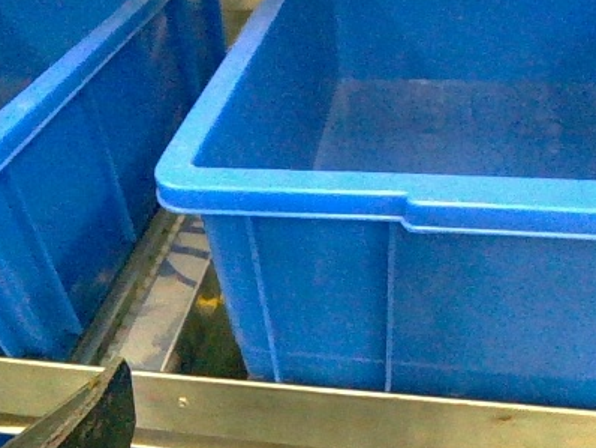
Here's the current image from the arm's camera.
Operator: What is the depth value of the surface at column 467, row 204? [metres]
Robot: ~0.236 metres
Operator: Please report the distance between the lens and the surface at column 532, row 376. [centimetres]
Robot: ~32.0 centimetres
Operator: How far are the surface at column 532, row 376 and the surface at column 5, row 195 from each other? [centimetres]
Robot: ~30.8 centimetres
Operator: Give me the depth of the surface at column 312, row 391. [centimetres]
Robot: ~32.8 centimetres
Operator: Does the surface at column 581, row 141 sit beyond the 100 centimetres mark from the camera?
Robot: no
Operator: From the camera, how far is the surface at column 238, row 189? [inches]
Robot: ~10.2 inches
